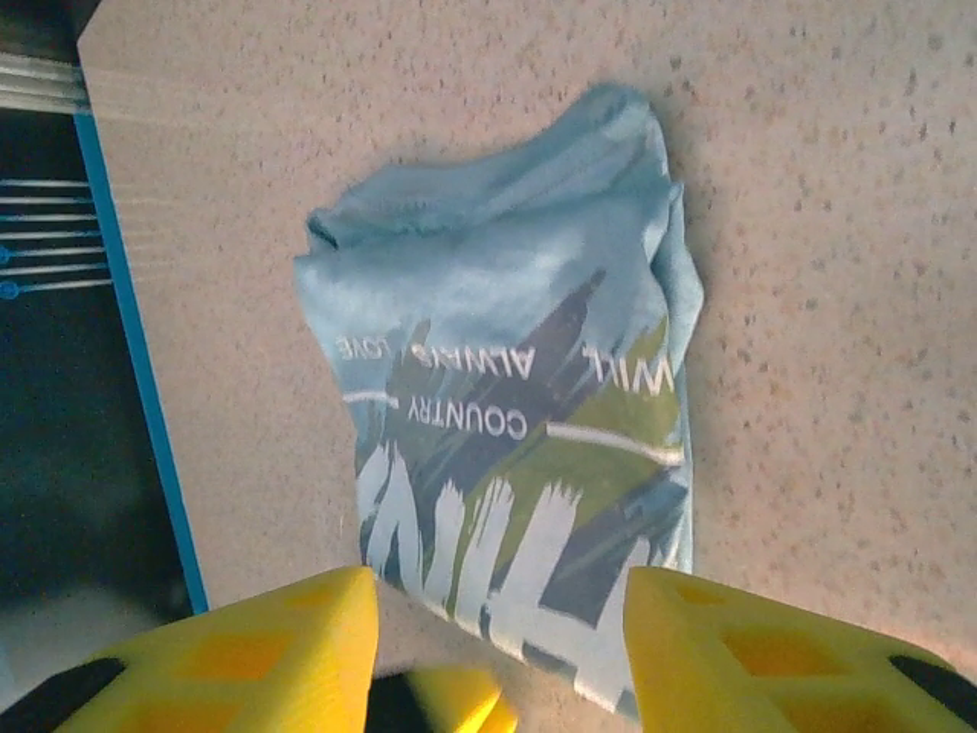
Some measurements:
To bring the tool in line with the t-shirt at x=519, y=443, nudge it right.
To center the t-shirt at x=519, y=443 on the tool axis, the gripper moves 0.4 inches to the right and 2.7 inches down.
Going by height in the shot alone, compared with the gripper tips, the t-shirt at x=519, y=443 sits higher.
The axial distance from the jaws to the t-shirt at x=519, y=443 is 5.8 inches.
